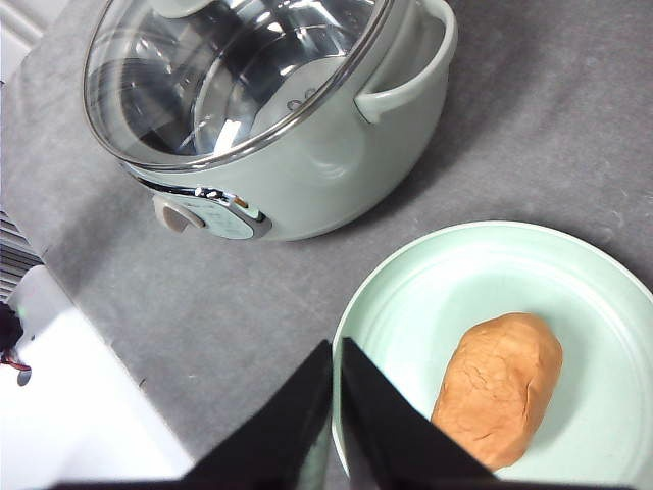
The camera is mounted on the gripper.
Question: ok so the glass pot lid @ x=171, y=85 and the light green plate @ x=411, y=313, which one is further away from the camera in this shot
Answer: glass pot lid

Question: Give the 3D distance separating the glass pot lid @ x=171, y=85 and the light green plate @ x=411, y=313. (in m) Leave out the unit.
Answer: 0.277

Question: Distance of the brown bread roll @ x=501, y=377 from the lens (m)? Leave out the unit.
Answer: 0.238

